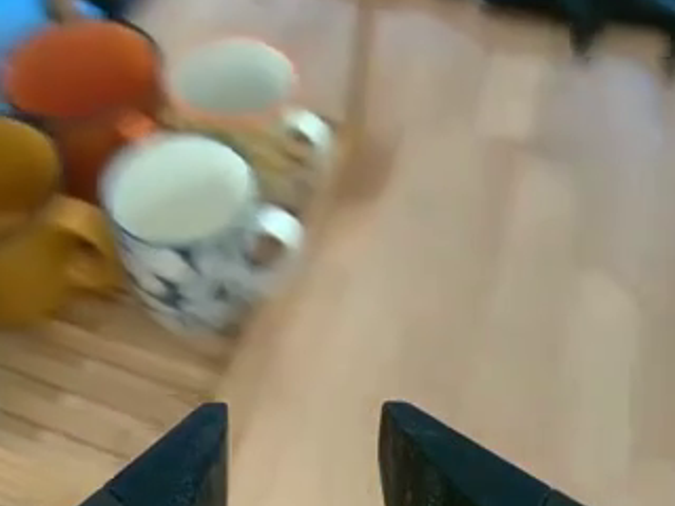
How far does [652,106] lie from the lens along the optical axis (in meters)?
0.635

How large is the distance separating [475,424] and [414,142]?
251 millimetres

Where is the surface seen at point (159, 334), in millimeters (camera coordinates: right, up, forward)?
(-118, -53, 438)

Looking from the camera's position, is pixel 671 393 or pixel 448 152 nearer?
pixel 671 393

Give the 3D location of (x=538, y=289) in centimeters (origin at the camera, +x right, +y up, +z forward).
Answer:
(13.7, -2.7, 49.7)

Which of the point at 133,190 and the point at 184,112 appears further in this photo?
the point at 184,112

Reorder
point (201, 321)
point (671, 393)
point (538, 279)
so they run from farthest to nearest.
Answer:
point (538, 279) → point (671, 393) → point (201, 321)

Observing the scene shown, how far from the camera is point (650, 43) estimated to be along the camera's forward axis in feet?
2.278

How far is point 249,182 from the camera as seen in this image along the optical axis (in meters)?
0.385

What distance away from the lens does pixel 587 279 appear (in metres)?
0.506

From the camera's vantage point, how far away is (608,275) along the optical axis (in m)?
0.511

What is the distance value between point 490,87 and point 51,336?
42.9cm

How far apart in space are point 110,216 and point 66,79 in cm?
17.3

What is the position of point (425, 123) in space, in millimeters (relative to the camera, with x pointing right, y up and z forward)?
(70, 107, 599)

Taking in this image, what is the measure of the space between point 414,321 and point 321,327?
6.3 cm

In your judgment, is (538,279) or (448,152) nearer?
(538,279)

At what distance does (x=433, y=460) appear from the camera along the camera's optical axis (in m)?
0.084

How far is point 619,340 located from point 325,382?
0.197 metres

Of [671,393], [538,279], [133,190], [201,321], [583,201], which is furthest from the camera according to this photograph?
[583,201]

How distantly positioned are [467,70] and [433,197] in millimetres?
164

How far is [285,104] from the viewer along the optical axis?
17.06 inches

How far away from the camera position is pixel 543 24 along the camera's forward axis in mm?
703

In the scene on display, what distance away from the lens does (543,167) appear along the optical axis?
0.576 metres
